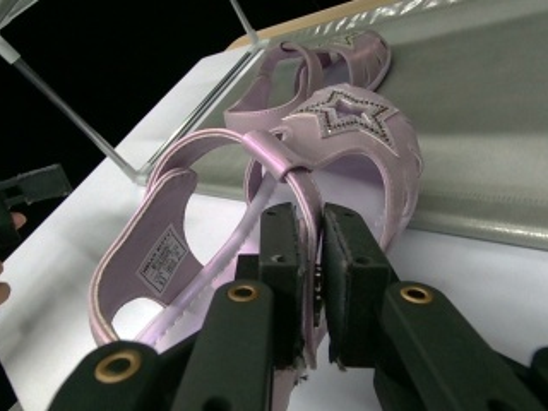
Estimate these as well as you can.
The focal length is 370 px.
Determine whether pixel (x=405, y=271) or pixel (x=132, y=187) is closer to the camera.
pixel (x=405, y=271)
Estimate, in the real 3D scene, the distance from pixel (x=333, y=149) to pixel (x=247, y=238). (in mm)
58
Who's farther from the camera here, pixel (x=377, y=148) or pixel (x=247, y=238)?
pixel (x=247, y=238)
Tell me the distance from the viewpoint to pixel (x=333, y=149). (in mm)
130
